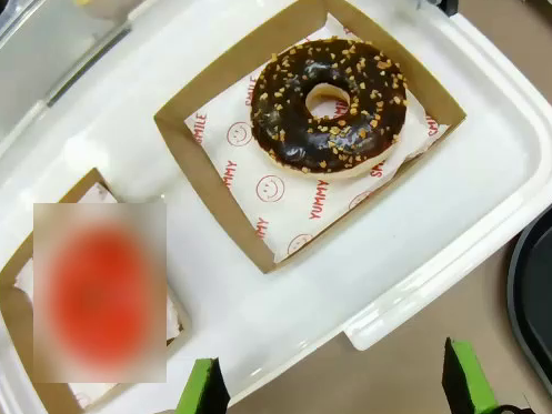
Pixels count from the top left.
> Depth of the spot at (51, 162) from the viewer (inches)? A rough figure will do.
About 12 inches.
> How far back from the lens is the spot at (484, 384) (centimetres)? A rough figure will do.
About 10 centimetres.
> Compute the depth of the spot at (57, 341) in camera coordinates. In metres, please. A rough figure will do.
About 0.23 metres.
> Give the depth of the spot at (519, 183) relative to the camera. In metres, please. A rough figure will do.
About 0.21 metres.
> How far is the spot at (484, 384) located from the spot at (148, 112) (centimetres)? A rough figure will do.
About 28 centimetres.
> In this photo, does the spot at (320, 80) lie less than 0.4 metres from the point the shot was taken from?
Yes.
